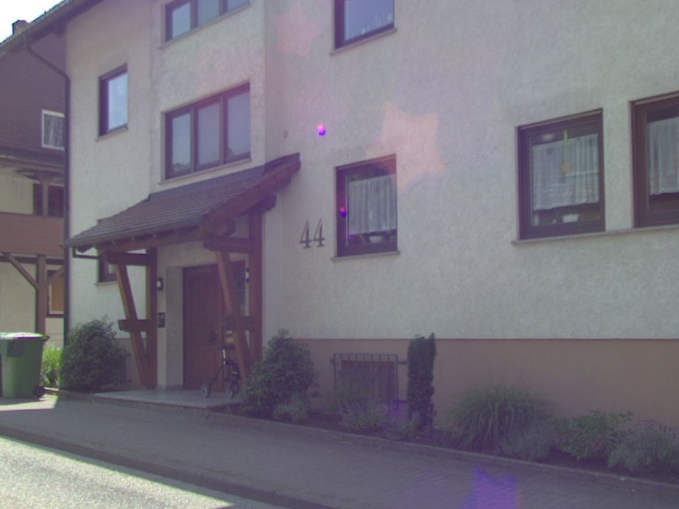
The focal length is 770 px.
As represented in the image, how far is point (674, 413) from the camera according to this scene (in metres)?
7.18

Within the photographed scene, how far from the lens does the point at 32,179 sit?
23.4 m

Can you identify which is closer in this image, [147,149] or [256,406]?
[256,406]

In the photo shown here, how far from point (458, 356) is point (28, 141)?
1977 centimetres

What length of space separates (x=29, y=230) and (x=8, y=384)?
31.6 ft

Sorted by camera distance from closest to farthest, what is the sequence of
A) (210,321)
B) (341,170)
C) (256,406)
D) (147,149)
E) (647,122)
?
(647,122), (256,406), (341,170), (210,321), (147,149)

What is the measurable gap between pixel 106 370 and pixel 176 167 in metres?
3.58

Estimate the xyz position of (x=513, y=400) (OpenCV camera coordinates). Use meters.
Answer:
(1.80, 1.47, 7.83)

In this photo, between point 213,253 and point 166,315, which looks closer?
point 213,253

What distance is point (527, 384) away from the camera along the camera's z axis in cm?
831

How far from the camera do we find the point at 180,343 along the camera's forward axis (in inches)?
516

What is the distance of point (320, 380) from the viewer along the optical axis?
1052cm

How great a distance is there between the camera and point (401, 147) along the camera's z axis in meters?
9.85

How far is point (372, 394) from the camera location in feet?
32.6

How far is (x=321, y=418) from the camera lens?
1002cm

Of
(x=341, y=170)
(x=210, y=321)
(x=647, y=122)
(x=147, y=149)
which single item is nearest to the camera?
(x=647, y=122)

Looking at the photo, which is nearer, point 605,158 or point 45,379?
point 605,158

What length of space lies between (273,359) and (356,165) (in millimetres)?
2756

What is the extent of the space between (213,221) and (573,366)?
4830 mm

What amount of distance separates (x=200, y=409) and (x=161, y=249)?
243 cm

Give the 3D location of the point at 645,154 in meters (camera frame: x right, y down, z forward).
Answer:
(3.06, -0.97, 7.65)

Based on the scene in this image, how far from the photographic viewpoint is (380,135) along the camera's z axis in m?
10.1

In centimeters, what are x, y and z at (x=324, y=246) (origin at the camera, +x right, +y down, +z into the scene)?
(-20, -11, 1069)
